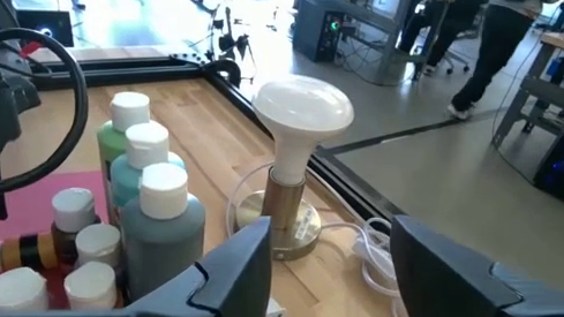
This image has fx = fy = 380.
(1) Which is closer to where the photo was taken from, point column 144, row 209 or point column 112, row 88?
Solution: point column 144, row 209
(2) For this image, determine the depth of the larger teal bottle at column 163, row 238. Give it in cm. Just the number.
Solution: 22
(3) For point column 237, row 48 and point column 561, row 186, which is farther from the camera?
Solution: point column 237, row 48
